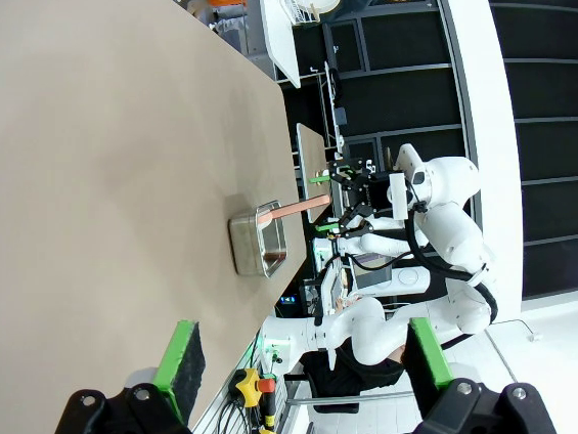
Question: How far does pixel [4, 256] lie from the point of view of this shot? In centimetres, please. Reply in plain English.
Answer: The camera is separated from pixel [4, 256] by 20.5 cm.

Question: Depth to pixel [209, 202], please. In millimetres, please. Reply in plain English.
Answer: Pixel [209, 202] lies at roughly 563 mm from the camera.

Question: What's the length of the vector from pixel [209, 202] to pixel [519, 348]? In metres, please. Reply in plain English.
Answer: The distance of pixel [209, 202] from pixel [519, 348] is about 3.683 m.

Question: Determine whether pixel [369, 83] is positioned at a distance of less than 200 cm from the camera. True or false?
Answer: false

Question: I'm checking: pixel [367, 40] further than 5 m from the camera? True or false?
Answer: false

